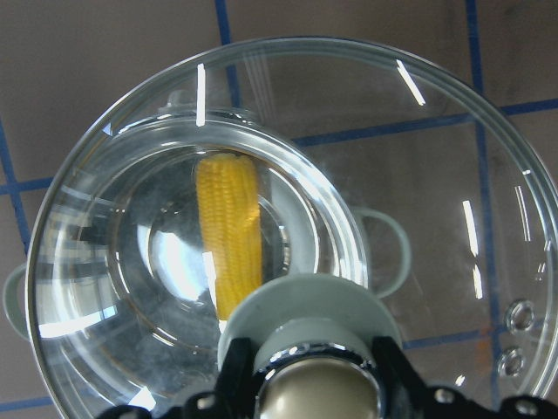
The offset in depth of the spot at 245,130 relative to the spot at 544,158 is -18 cm.
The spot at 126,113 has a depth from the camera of 18 cm.
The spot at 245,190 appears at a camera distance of 28 cm.
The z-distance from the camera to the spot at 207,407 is 11 cm.
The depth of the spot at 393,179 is 42 cm.
